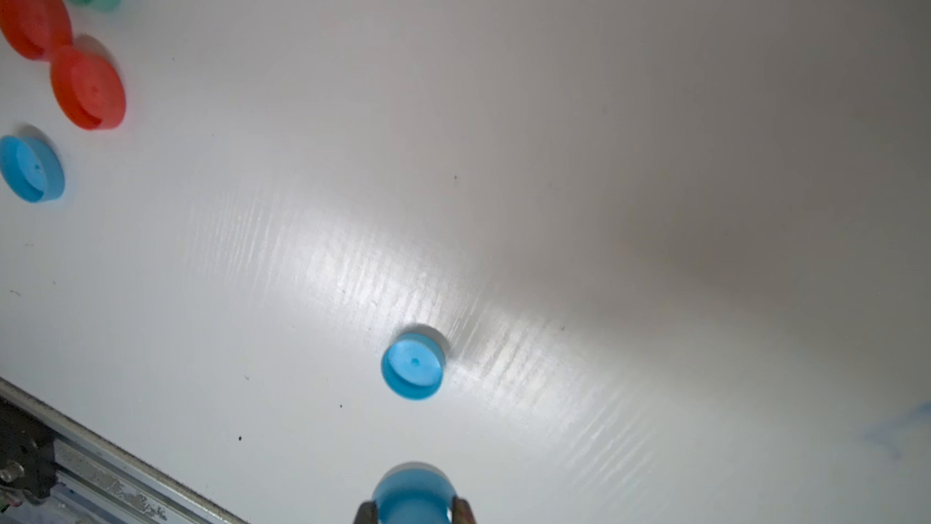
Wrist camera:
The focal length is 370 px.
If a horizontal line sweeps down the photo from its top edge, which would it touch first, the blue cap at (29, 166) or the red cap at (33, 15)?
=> The red cap
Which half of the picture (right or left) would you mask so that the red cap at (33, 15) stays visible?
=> Right
